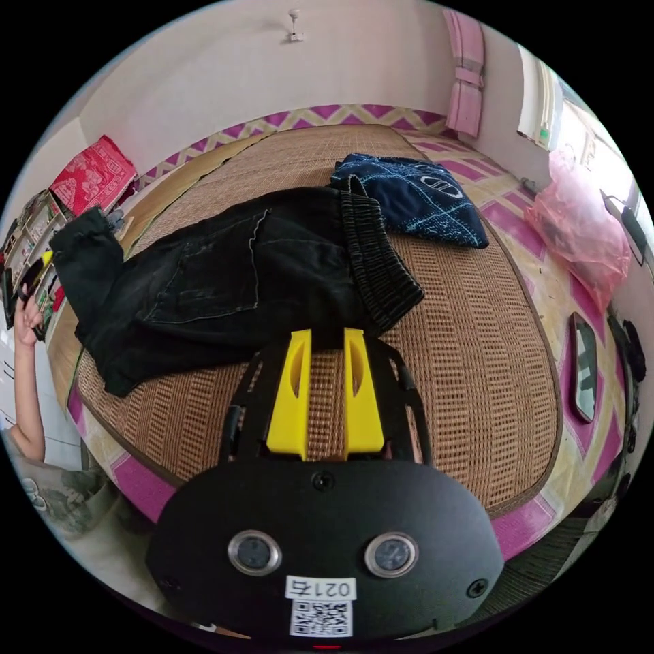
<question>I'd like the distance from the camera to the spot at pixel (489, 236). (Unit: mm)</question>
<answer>Somewhere near 372 mm.</answer>
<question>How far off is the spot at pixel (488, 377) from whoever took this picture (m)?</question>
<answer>Its depth is about 0.235 m.</answer>
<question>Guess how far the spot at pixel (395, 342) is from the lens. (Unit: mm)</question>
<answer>Approximately 278 mm.</answer>
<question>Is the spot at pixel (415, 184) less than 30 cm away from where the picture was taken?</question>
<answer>Nope.</answer>
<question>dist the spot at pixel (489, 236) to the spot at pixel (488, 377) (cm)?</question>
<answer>It comes to 39.8 cm.</answer>
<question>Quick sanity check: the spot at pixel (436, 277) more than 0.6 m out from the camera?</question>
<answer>Nope.</answer>
